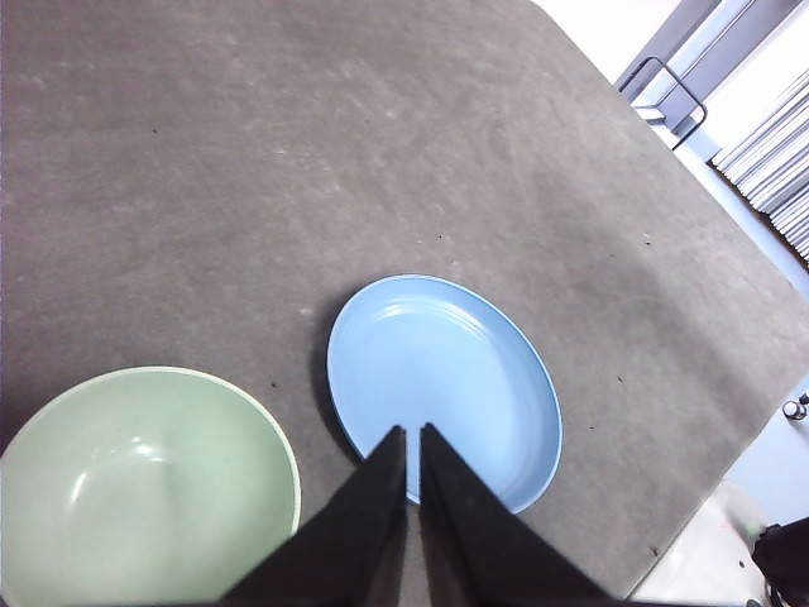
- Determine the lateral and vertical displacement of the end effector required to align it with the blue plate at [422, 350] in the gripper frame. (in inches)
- 0.2 inches to the right; 5.0 inches down
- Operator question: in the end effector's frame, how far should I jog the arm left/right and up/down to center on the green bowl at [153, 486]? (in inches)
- 5.8 inches to the left; 5.5 inches down
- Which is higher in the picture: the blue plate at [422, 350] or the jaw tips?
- the blue plate at [422, 350]
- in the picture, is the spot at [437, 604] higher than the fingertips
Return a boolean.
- false
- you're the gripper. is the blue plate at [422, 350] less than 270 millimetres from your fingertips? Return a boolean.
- false
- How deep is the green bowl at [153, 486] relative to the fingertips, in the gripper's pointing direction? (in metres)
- 0.165 metres
